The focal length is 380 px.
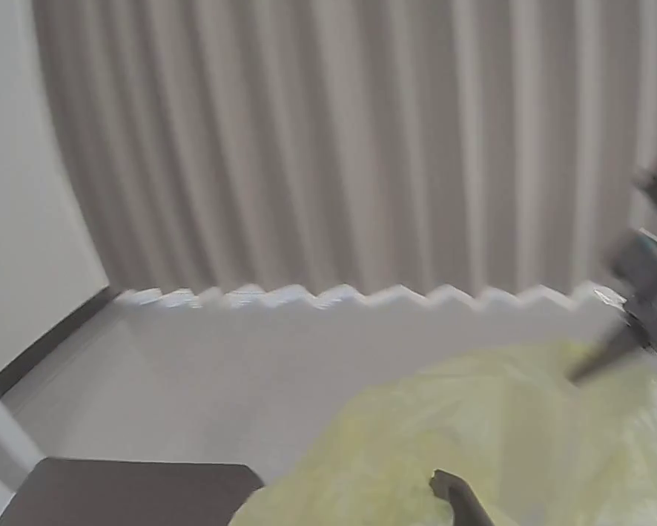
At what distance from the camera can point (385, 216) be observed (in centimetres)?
143.4

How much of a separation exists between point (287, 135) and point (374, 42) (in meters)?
0.436

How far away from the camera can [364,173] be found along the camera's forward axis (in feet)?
4.461

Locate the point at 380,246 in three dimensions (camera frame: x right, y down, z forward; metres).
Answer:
(0.198, -0.064, 1.476)

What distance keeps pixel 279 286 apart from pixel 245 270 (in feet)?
0.593

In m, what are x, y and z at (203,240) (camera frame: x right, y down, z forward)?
(-0.540, -0.100, 1.665)

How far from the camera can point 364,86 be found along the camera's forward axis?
1.250 m

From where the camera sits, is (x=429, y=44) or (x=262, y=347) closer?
(x=429, y=44)

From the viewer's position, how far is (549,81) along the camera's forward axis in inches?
40.61

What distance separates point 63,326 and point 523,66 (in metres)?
2.240

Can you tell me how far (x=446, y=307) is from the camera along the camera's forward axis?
138.0cm

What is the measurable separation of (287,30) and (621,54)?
1.099m

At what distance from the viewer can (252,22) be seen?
1.210 m

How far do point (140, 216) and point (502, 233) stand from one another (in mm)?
1584

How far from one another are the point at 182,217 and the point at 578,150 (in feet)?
5.220

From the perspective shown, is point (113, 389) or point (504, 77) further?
point (113, 389)

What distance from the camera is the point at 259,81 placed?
1.315 meters

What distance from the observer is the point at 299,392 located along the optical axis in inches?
44.91

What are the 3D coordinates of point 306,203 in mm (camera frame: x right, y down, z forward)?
(-84, -224, 1461)

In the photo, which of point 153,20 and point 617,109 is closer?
point 617,109

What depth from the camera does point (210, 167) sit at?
1564mm
